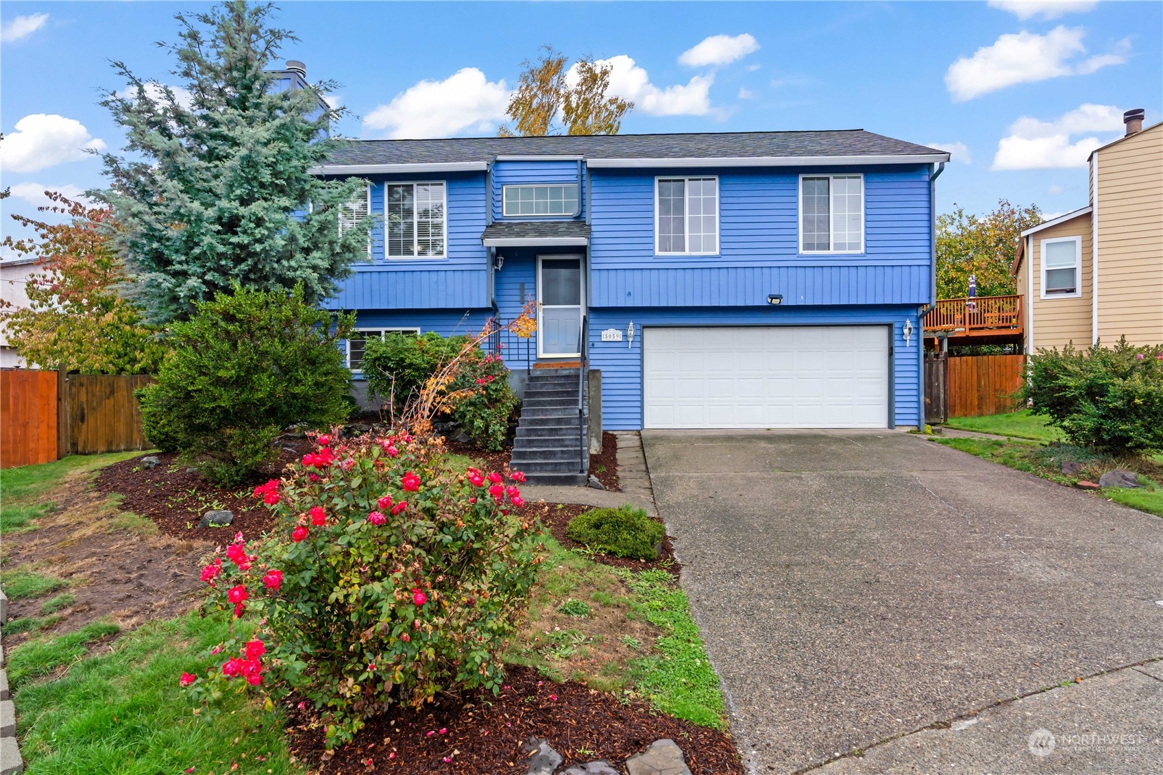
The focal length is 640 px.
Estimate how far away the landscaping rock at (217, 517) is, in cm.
608.6
